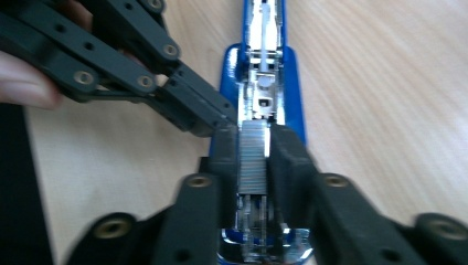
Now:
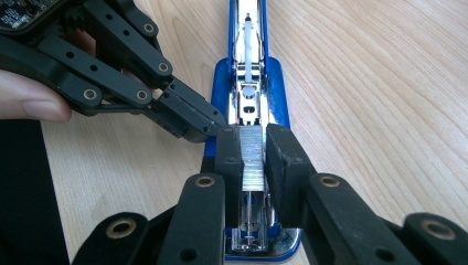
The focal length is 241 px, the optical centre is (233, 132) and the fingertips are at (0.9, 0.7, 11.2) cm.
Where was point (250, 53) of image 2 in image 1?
[265, 39]
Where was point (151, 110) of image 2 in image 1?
[154, 99]
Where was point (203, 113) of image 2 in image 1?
[213, 105]
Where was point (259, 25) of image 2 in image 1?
[278, 9]
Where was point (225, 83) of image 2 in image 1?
[237, 71]
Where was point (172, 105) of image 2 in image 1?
[180, 95]
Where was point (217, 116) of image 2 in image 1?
[229, 109]
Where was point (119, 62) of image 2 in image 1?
[119, 41]
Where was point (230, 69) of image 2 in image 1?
[243, 55]
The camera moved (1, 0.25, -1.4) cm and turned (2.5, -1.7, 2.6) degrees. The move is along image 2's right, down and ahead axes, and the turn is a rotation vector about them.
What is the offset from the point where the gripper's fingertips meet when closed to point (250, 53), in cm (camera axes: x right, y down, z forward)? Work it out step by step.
In image 1: (265, 39)
Lens distortion: small
With the camera's turn undone = (265, 39) rotated by (-2.5, 1.7, -2.6) degrees = (268, 49)
Parallax in x = 268 - 250 = 18 px
Pixels from centre = 268 - 233 = 35 px
Depth = (focal length × move right - pixels from centre × move ahead) / parallax = (241 × 1 - 35 × (-1.4)) / 18 = (241 - (-49)) / 18 = 290 / 18 = 16.1 cm
Right of the camera = (x - centre x) × depth / focal length = (250 - 233) × 16.1 / 241 = 1.1 cm
Down from the camera = (y - centre y) × depth / focal length = (53 - 132) × 16.1 / 241 = -5.3 cm
From the fingertips = (right, down, depth) - fingertips = (1.1, -5.3, 16.1) - (0.9, 0.7, 11.2) = (0.2, -6.0, 4.9) cm
Would the fingertips close on that exact spot? no
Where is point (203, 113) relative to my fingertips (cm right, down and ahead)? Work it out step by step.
In image 1: (213, 105)
Lens distortion: small
With the camera's turn undone = (213, 105) rotated by (-2.5, 1.7, -2.6) degrees = (219, 116)
Parallax in x = 219 - 203 = 16 px
Pixels from centre = 219 - 233 = -14 px
Depth = (focal length × move right - pixels from centre × move ahead) / parallax = (241 × 1 - (-14) × (-1.4)) / 16 = (241 - 19.6) / 16 = 221.4 / 16 = 13.8 cm
Right of the camera = (x - centre x) × depth / focal length = (203 - 233) × 13.8 / 241 = -1.7 cm
Down from the camera = (y - centre y) × depth / focal length = (113 - 132) × 13.8 / 241 = -1.1 cm
From the fingertips = (right, down, depth) - fingertips = (-1.7, -1.1, 13.8) - (0.9, 0.7, 11.2) = (-2.6, -1.8, 2.6) cm
Would the fingertips close on that exact spot? no
